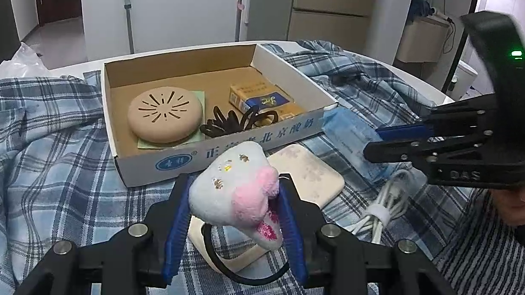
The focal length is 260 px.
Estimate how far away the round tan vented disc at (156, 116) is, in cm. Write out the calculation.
True size ≈ 8.0 cm
Opposite edges: (128, 120), (203, 110)
Size in pixels = √((203 − 128)² + (120 − 110)²) = 76 px
Depth = focal length × true size ÷ size in pixels = 260 × 8.0 ÷ 76 = 27.4 cm
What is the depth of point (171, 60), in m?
0.355
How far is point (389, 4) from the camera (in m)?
1.295
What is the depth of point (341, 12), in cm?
113.0
